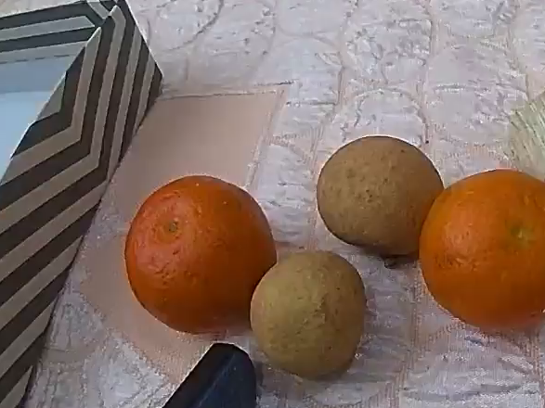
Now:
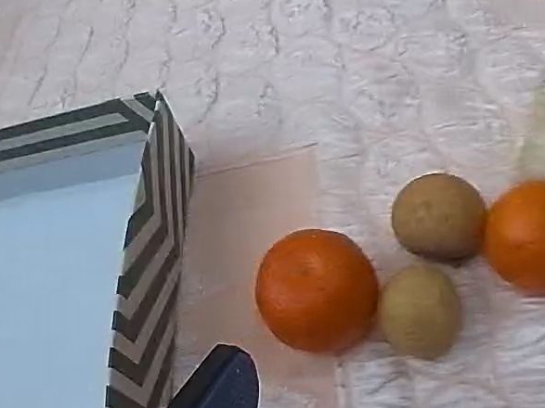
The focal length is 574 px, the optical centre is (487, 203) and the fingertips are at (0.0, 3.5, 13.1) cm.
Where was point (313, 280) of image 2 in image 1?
[172, 237]
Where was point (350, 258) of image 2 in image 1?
[236, 222]
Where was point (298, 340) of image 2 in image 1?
[152, 305]
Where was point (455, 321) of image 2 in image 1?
[348, 337]
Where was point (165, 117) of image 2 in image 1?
[122, 25]
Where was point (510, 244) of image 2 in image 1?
[442, 250]
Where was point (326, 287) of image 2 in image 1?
[183, 250]
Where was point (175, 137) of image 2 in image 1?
[132, 49]
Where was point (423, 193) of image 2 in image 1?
[355, 159]
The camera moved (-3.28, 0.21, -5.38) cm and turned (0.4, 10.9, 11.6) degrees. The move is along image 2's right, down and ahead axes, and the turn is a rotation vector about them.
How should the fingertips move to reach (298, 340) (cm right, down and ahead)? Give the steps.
In image 1: (152, 305)
Lens distortion: too large to triangulate
Estimated depth ≈ 14.3 cm
Right of the camera ≈ -5.0 cm
Down from the camera ≈ 3.6 cm
Offset = (right, down, depth) − fingertips = (-5.0, 3.6, 14.3) − (0.0, 3.5, 13.1) = (-5.0, 0.1, 1.2) cm
Between the fingers? maybe
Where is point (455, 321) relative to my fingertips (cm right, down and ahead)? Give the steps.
In image 1: (348, 337)
Lens distortion: small
With the camera's turn undone = (348, 337) rotated by (-0.4, -10.9, -11.6) degrees = (259, 388)
Parallax in x = 259 − 455 = -196 px
Pixels from centre = 259 − 487 = -228 px
Depth = (focal length × move right − pixels from centre × move ahead) ÷ parallax = (574 × (-3.28) − (-228) × (-5.38)) ÷ (-196) = (-1882.72 − 1226.64) ÷ (-196) = -3109.36 ÷ (-196) = 15.9 cm
Right of the camera = (x − centre x) × depth ÷ focal length = (455 − 487) × 15.9 ÷ 574 = -0.9 cm
Down from the camera = (y − centre y) × depth ÷ focal length = (321 − 203) × 15.9 ÷ 574 = 3.3 cm
Offset = (right, down, depth) − fingertips = (-0.9, 3.3, 15.9) − (0.0, 3.5, 13.1) = (-0.9, -0.2, 2.8) cm
Between the fingers? no
